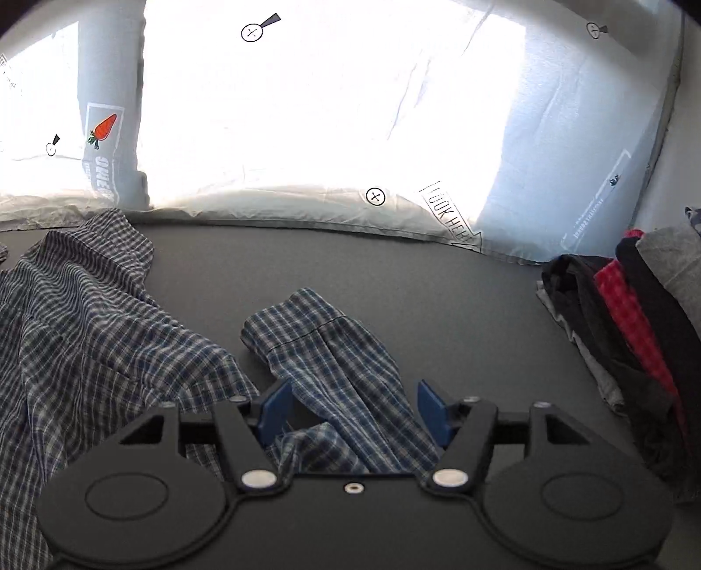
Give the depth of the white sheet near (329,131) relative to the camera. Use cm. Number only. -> 38.7
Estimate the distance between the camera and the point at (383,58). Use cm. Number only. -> 31.7
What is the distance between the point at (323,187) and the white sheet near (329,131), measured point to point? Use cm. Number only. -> 8.6
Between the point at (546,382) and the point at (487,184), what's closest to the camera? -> point at (546,382)
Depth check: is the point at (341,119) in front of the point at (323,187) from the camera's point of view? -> yes
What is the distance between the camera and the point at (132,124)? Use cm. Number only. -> 32.4
